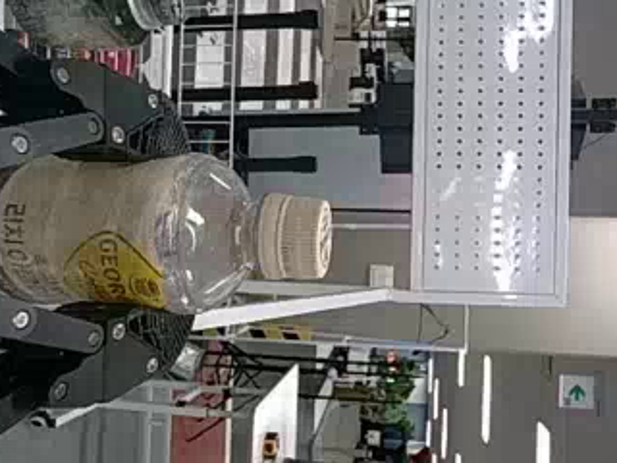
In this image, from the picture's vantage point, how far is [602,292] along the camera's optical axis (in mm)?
1914

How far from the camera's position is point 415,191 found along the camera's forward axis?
1.714 ft

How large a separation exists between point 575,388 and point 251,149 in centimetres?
263.8

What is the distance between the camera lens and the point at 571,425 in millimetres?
2704

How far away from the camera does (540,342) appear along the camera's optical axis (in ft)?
6.454

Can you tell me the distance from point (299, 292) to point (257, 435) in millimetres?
1026

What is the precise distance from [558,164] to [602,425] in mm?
2925

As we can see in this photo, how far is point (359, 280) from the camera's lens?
216.1 cm

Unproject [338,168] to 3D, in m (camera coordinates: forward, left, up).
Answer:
(2.278, -0.167, 0.341)

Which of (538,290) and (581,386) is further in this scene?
(581,386)

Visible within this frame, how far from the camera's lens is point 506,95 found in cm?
50.4

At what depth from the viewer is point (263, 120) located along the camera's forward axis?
1.513 meters

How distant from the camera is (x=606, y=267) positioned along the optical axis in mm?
1915

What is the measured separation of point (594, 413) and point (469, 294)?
2.954m

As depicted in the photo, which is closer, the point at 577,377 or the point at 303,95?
the point at 303,95

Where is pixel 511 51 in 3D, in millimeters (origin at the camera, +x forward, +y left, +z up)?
(503, -255, 226)

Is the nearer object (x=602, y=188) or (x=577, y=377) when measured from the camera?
(x=602, y=188)
